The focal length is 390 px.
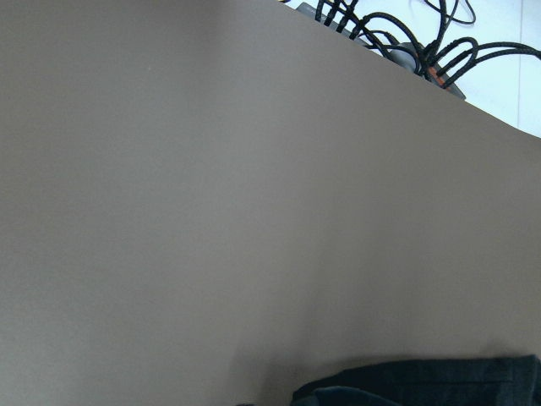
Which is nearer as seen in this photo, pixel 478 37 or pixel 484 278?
pixel 484 278

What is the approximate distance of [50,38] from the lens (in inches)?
11.16

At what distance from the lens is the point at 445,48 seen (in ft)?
1.483

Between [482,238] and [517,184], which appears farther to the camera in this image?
[517,184]

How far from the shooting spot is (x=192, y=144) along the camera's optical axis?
28.7 cm

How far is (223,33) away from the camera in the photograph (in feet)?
1.089

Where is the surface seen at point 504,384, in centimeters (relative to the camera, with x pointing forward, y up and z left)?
(27.4, -12.6, -16.3)

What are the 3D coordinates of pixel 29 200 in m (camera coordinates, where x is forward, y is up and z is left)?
(0.241, 0.003, 0.149)

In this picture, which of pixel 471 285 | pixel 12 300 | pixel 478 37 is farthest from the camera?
pixel 478 37

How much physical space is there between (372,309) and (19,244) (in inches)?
9.12

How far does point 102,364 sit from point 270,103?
22.0 centimetres

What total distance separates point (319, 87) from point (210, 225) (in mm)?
160

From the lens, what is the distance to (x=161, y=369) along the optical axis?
0.227 metres

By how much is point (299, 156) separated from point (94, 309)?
0.588ft

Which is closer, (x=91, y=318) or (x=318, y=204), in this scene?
(x=91, y=318)

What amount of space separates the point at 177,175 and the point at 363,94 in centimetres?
18.5

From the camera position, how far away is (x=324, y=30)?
36.8cm

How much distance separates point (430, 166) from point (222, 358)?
23.7cm

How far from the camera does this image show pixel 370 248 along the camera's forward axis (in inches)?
11.76

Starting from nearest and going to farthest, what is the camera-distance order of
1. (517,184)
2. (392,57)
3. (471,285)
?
(471,285) → (517,184) → (392,57)

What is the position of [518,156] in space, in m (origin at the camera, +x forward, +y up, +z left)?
(0.381, 0.047, -0.240)

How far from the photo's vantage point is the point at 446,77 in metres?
0.471

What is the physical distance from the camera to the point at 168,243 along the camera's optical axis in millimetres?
256
